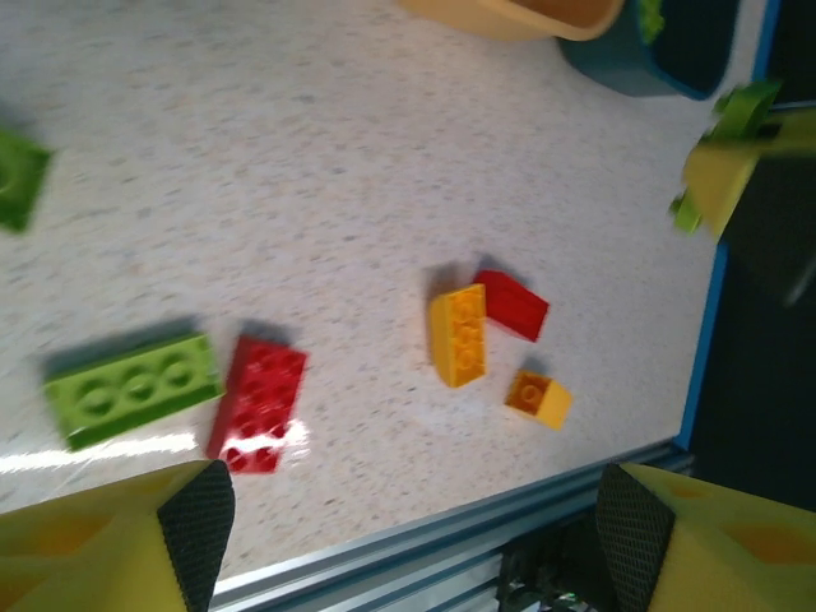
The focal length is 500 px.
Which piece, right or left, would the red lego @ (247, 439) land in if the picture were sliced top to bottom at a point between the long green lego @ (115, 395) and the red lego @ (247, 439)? Right
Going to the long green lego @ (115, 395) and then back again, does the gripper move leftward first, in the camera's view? Yes
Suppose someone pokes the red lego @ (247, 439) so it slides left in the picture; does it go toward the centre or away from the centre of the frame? Away from the centre
